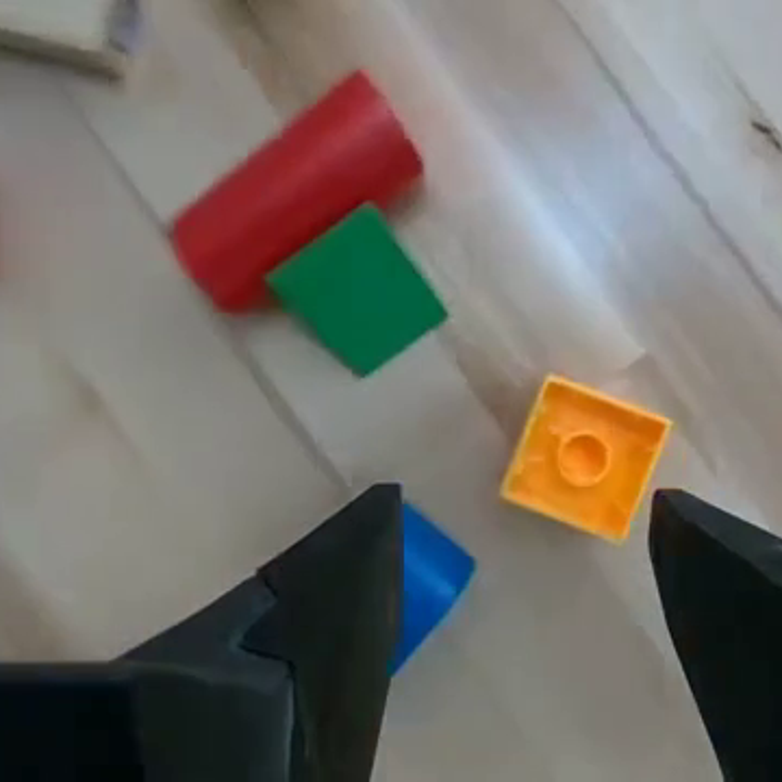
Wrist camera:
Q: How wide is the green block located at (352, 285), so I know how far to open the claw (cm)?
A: roughly 3.0 cm
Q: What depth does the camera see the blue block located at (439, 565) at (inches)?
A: roughly 6.9 in
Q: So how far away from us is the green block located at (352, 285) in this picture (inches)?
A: roughly 6.8 in
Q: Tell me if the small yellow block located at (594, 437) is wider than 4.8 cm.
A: no
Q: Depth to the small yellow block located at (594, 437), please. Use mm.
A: roughly 167 mm
